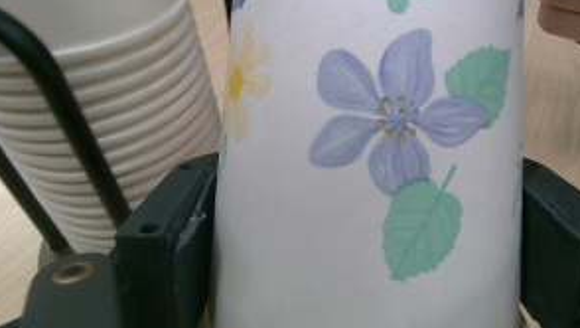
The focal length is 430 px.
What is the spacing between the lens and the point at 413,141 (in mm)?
54

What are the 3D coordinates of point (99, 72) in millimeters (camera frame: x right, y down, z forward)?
(-50, -24, 116)

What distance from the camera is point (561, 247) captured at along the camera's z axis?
0.061 meters

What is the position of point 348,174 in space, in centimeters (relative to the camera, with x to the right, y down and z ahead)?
(0.8, 0.1, 5.5)

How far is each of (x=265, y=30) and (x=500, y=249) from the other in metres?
0.045

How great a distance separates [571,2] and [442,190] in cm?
17.9

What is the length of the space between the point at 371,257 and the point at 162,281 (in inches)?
1.21

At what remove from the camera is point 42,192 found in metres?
0.148

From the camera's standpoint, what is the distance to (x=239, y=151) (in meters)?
0.064

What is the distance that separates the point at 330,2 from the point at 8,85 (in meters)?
0.097

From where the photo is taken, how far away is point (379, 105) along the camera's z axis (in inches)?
2.14

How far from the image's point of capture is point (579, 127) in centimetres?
25.8

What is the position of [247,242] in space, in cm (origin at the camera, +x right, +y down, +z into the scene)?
(-0.6, 1.1, 6.2)

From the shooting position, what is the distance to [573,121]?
263mm

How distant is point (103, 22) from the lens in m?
0.112

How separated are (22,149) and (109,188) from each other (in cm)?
3.1

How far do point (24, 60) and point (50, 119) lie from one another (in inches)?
1.06

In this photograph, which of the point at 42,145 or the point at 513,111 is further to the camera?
the point at 42,145

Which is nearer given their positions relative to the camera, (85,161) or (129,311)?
(129,311)

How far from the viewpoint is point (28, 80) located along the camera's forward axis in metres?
0.113

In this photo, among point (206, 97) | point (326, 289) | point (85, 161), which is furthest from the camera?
point (206, 97)

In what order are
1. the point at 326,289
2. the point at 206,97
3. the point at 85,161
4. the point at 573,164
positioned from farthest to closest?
the point at 573,164 > the point at 206,97 > the point at 85,161 > the point at 326,289
